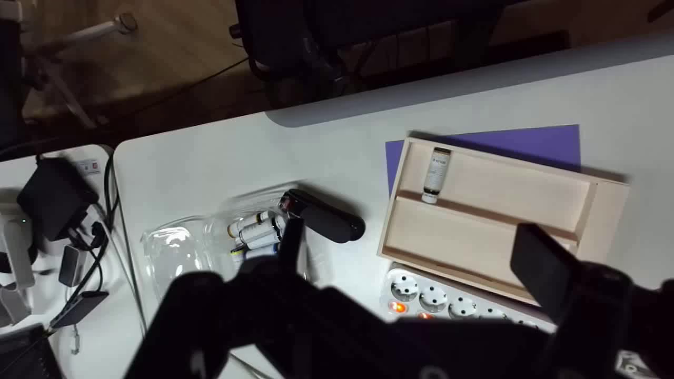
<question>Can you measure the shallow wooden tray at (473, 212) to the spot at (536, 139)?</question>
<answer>5.1in</answer>
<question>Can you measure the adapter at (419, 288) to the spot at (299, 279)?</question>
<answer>18.5in</answer>
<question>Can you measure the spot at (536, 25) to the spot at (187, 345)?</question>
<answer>55.4in</answer>
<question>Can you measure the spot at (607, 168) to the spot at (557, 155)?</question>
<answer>2.5in</answer>
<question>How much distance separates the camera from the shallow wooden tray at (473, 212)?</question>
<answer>21.4in</answer>
